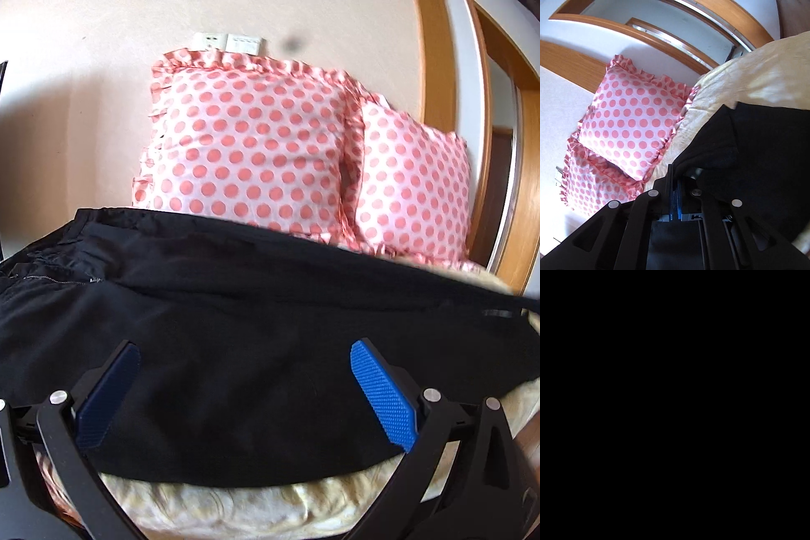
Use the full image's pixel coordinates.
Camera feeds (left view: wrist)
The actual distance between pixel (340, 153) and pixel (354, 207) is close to 14 cm.
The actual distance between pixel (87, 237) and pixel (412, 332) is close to 49 cm.
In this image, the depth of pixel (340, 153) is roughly 54 cm.
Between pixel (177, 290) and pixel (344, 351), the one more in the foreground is pixel (344, 351).
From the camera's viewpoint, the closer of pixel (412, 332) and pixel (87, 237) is pixel (412, 332).
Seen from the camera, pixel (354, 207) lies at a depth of 60 cm.
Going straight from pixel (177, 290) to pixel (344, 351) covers 18 cm.
